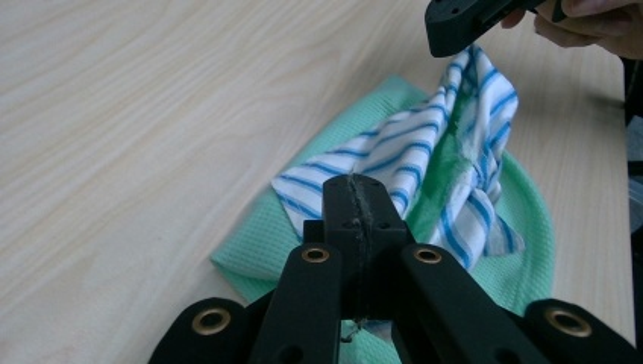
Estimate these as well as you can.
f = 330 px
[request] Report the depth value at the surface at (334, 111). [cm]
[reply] 22.4
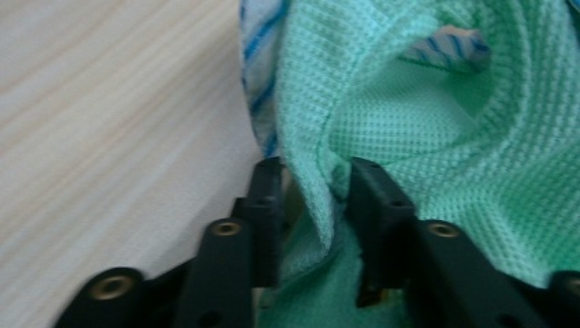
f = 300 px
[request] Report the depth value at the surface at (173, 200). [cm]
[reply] 11.6
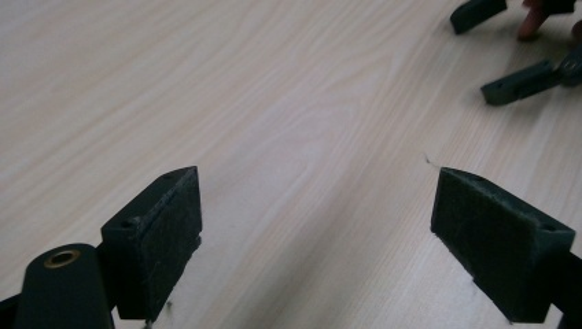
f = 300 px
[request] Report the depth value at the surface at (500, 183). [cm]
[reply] 19.5
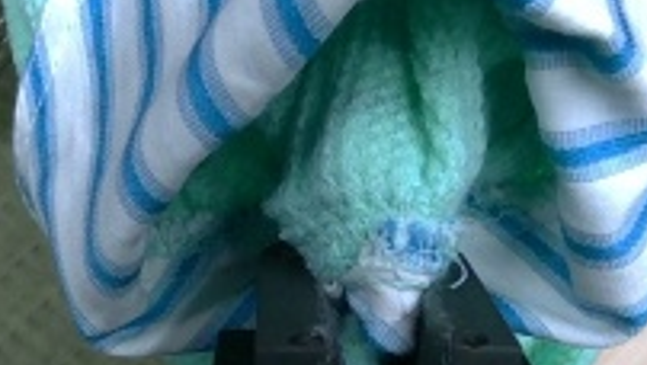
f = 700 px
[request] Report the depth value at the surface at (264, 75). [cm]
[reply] 7.7
